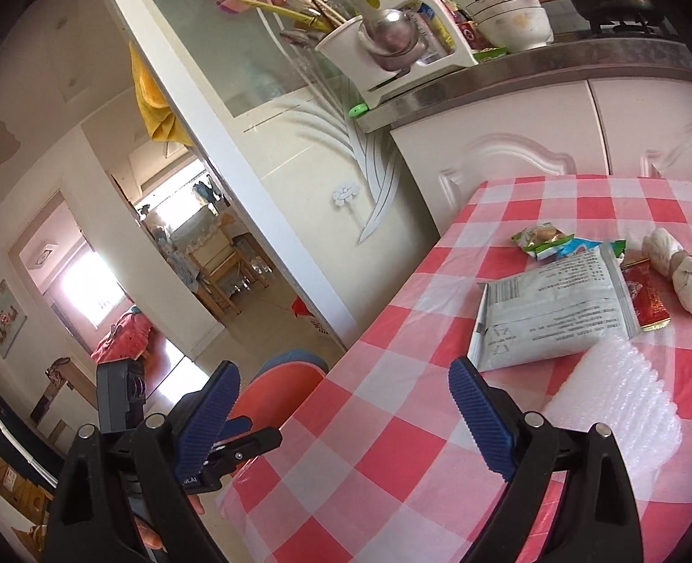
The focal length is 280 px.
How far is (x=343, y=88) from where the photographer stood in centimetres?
52.8

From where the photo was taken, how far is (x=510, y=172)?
398mm

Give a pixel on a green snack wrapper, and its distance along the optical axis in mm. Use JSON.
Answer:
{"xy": [541, 239], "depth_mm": 221}

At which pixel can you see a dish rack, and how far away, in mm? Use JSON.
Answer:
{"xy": [346, 50], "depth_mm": 346}

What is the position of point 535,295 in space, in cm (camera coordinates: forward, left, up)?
(18.9, -15.5, -1.1)

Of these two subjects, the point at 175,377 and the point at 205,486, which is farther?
the point at 175,377

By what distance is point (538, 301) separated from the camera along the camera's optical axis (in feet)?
0.604

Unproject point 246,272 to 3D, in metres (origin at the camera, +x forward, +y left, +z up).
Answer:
(2.556, 0.958, 0.085)

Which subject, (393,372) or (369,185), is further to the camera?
(369,185)

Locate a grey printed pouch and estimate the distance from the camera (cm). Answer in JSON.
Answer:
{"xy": [557, 311], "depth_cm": 16.6}

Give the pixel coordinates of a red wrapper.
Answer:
(645, 298)

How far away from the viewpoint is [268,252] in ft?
1.578

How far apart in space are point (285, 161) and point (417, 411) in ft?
1.561

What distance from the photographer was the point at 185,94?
32.4 centimetres

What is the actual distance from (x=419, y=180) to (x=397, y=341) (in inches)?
15.97

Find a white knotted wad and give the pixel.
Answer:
[679, 271]

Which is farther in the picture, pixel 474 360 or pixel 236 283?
pixel 236 283

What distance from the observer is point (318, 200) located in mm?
543

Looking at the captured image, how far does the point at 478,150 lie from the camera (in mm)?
413

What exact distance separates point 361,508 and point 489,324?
0.181m

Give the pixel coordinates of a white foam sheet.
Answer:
(611, 406)

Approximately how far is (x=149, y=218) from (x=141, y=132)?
64.56 inches

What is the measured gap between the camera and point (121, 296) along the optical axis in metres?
3.523
